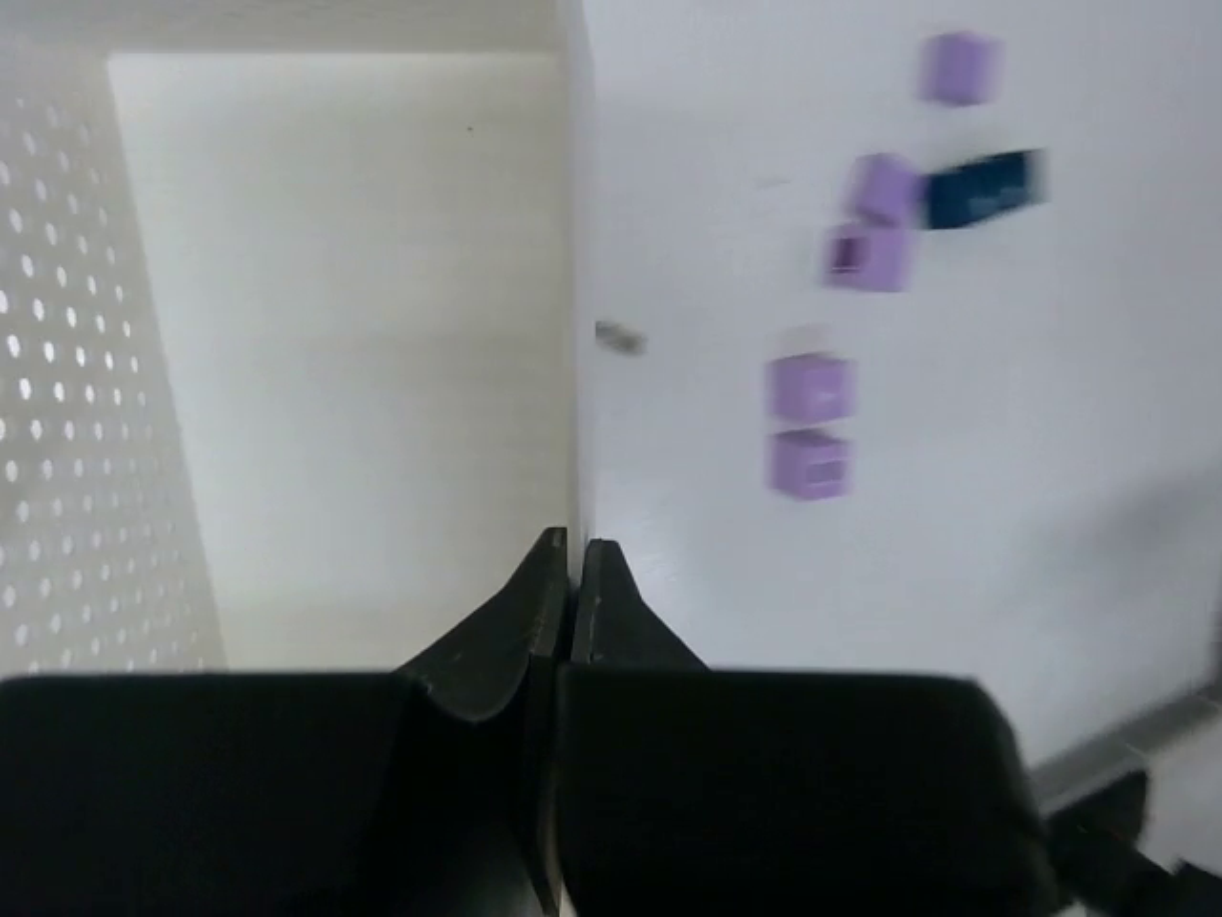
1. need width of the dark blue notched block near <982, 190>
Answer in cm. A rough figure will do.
3 centimeters
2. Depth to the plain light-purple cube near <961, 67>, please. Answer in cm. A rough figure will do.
40 centimeters
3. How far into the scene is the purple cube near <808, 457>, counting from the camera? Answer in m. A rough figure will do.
0.42 meters
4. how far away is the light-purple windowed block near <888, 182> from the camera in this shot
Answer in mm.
397 millimeters
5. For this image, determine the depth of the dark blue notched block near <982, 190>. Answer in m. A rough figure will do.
0.39 meters
